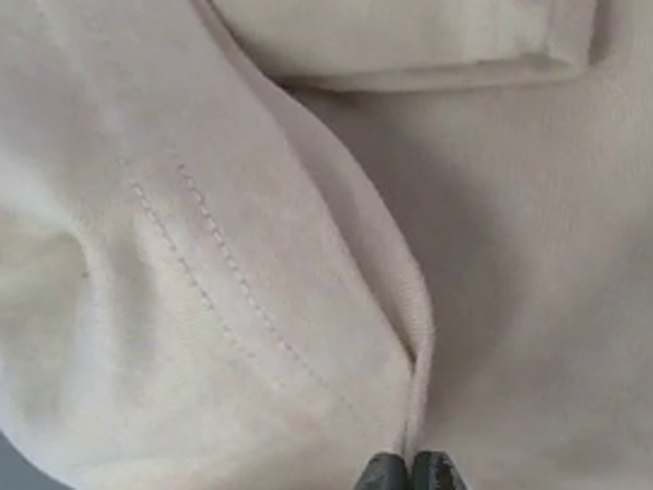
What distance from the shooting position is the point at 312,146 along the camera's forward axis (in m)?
0.146

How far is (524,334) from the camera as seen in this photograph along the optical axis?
16.0cm

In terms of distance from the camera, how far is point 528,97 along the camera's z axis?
0.152m

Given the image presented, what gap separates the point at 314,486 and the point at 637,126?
77 millimetres

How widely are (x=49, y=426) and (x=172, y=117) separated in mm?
61

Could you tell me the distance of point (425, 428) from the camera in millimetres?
173

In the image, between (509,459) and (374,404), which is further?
(509,459)

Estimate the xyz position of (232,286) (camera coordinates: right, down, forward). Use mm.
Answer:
(-14, 6, 144)

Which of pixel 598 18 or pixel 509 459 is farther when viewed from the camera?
pixel 509 459

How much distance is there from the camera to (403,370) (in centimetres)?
14.1

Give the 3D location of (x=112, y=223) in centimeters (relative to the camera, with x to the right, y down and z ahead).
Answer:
(-3.2, -0.3, 14.8)

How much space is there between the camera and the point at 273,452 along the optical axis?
0.500 feet

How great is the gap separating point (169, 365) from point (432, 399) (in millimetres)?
49

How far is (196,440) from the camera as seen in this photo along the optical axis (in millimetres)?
156

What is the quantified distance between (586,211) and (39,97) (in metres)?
0.088

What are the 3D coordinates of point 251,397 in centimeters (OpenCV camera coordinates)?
(-1.2, 2.4, 14.9)

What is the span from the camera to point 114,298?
0.151 meters

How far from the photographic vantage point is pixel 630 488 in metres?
0.156

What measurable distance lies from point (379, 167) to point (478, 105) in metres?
0.022

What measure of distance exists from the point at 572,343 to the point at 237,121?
65 mm
